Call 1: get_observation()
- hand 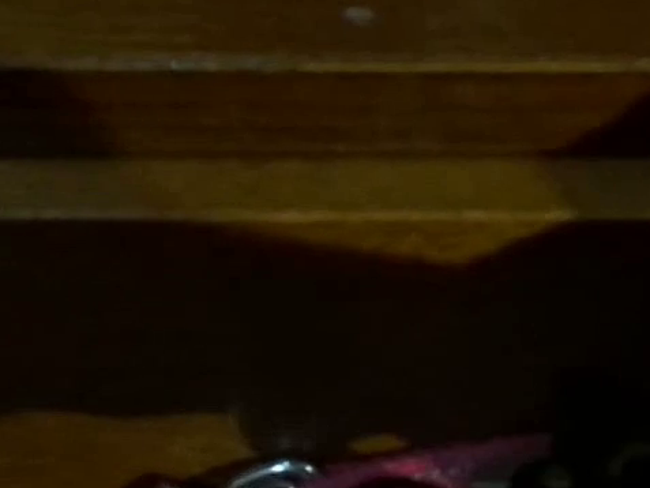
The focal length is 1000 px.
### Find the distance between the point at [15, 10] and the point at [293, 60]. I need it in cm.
4.0 cm

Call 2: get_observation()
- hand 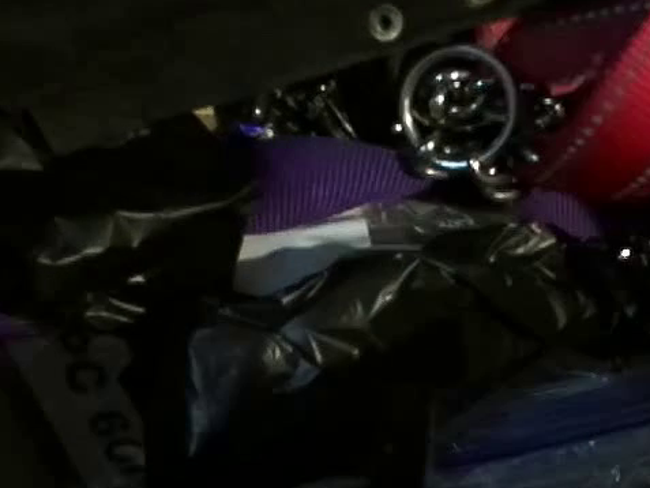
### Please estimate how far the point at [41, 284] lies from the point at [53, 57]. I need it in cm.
4.9 cm

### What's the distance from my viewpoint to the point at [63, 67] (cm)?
22.8 cm

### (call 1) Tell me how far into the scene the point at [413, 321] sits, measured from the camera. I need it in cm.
15.1 cm

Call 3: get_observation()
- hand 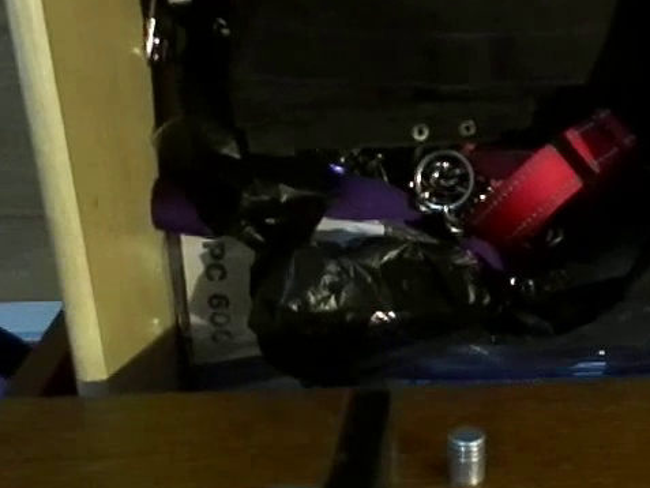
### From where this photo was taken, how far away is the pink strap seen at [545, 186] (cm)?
46.5 cm

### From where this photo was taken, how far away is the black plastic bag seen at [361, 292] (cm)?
48.6 cm

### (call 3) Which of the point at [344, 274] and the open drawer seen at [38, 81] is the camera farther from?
the point at [344, 274]

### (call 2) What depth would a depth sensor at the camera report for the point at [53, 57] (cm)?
22.5 cm

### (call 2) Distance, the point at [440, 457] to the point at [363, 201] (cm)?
8.8 cm

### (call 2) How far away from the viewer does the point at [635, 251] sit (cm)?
27.5 cm

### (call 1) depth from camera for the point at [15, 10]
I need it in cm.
14.8 cm

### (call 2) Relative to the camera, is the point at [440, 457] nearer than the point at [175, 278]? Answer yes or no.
no

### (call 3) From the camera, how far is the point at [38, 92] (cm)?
37.2 cm

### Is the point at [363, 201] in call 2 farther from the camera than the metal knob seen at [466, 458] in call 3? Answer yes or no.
no

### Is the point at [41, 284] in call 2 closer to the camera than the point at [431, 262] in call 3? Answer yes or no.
yes

